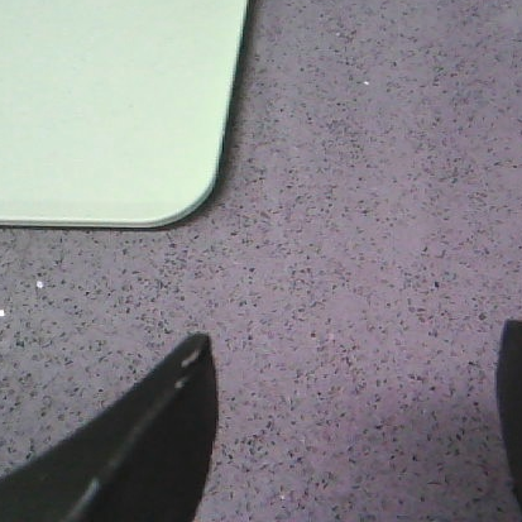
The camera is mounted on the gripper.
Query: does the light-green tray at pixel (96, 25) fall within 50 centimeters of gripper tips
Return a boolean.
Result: true
